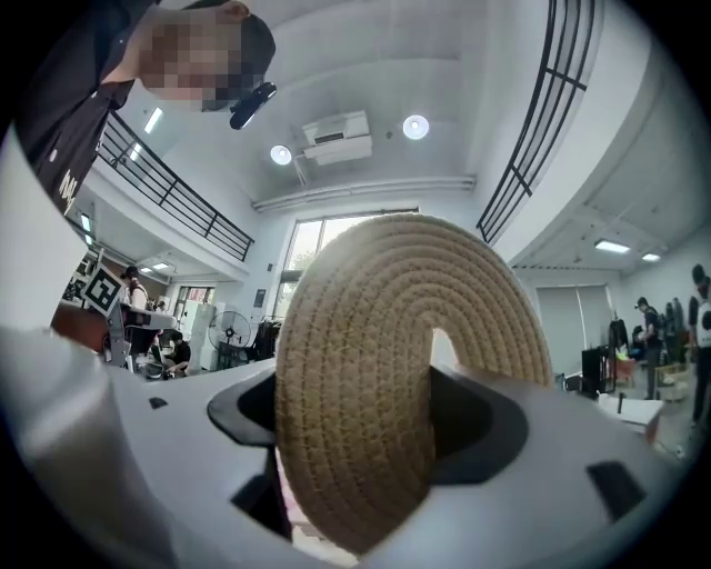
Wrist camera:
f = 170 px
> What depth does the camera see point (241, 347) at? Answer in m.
2.940 m.
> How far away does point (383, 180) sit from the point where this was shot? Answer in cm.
361.9 cm.
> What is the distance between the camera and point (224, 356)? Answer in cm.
293.0 cm.
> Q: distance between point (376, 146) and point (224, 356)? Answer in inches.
242.6 in.
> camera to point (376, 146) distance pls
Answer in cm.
359.5 cm.
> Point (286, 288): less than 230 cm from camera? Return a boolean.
False
